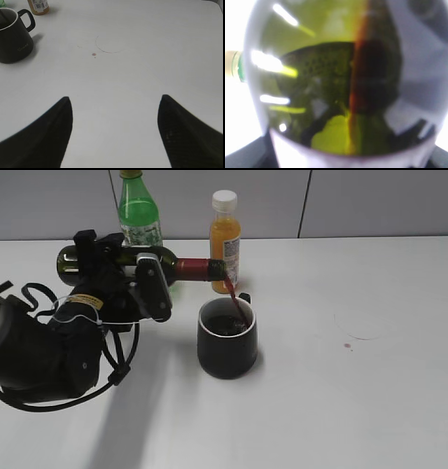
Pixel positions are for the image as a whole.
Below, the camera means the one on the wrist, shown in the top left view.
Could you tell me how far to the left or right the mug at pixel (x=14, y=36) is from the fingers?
Left: 20.1 cm
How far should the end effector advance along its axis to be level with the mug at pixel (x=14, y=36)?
27.1 cm
